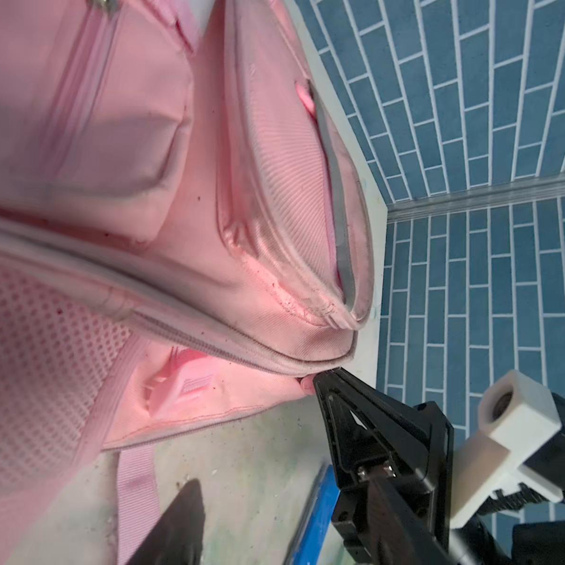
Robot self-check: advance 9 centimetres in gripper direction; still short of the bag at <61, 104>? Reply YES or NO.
NO
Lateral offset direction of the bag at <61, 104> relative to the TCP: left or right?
left
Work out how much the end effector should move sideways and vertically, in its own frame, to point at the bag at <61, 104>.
6.7 centimetres to the left and 9.7 centimetres up
